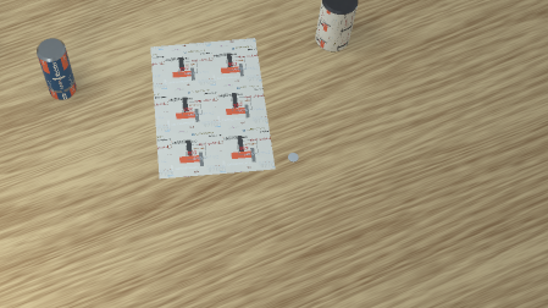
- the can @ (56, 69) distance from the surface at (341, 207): 0.56 metres
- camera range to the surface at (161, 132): 1.43 metres
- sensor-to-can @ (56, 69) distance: 1.36 metres
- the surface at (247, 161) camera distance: 1.42 metres
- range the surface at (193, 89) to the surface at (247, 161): 0.19 metres
